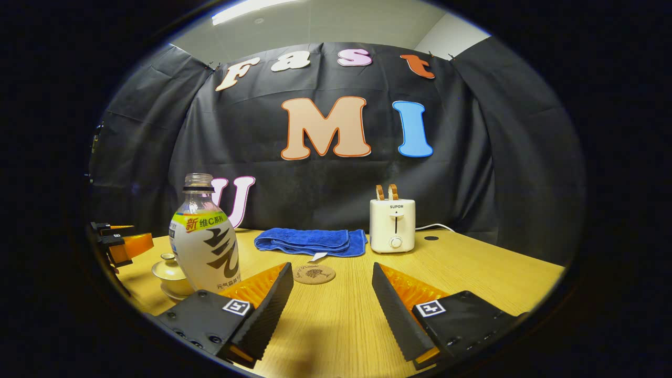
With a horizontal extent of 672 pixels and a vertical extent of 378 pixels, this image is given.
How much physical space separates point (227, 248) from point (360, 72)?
93.4cm

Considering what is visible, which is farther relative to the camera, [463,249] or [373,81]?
[373,81]

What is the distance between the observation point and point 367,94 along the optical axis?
2.086 ft

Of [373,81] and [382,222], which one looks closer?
[382,222]

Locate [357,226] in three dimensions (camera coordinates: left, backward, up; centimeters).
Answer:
(-8.5, -67.4, -15.7)

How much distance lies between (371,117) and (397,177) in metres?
0.310

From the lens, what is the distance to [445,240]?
47.1cm

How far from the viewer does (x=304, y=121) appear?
0.665 m

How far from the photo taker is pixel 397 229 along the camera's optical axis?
1.338ft

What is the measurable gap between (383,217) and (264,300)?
38.1 centimetres

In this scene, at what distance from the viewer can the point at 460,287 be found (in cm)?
19.3

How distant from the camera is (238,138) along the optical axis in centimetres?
68.5

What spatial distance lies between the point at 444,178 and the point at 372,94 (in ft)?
1.762

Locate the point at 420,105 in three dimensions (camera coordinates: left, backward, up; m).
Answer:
(-0.383, -0.604, 0.459)

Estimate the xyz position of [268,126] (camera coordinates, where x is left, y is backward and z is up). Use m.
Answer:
(0.317, -0.672, 0.350)

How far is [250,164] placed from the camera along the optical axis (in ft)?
2.261

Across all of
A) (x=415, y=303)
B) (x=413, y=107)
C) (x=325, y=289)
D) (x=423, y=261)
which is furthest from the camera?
(x=413, y=107)

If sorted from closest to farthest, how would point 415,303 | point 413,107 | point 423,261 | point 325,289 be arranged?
point 415,303
point 325,289
point 423,261
point 413,107

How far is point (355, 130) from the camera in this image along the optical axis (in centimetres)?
64.7

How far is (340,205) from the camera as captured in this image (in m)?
0.682

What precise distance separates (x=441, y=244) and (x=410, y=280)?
449 mm

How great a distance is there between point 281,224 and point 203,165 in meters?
0.600
